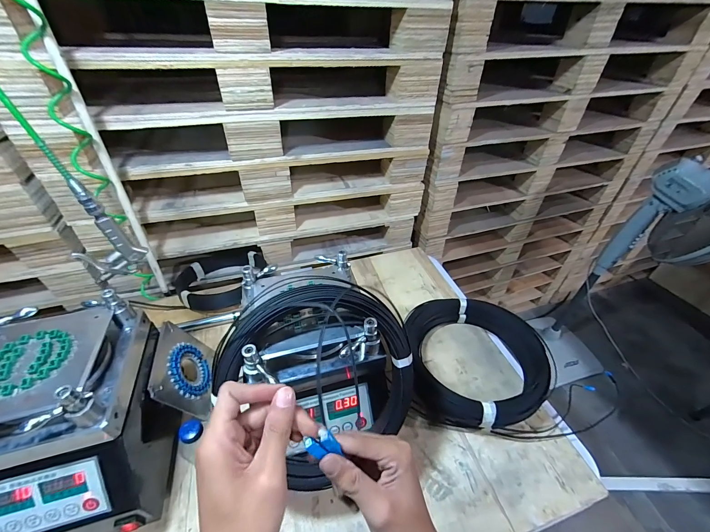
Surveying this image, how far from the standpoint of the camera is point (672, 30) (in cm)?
109.1

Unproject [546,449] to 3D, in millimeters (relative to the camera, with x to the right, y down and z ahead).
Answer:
(378, 362, 598)

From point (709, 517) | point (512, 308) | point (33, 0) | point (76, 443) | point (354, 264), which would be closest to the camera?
point (76, 443)

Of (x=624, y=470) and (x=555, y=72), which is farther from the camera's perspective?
(x=624, y=470)

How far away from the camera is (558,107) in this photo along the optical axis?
1.067 m

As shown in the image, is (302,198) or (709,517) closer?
(302,198)

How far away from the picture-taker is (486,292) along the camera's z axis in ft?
5.277

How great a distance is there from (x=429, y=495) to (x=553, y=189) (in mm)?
1297

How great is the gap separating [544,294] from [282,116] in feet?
6.119

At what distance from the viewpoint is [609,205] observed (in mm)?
1498

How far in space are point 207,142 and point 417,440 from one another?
1092mm

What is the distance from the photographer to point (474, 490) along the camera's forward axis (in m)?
0.547

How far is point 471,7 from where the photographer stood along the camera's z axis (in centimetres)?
77.6

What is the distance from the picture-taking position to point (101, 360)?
445 mm

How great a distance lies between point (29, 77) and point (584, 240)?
2174 mm

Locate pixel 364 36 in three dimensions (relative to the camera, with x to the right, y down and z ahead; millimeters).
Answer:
(37, -878, 1157)

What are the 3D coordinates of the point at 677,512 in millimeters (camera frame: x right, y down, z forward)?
(1276, 979, 1200)

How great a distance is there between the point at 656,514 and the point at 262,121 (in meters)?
2.012

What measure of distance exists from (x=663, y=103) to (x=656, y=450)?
149.2 centimetres

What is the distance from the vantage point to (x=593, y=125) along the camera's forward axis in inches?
45.40

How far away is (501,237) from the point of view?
4.613 ft

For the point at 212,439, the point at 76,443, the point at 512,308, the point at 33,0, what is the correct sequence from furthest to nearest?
the point at 512,308 > the point at 33,0 > the point at 76,443 > the point at 212,439

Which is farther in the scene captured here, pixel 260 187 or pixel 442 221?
pixel 442 221
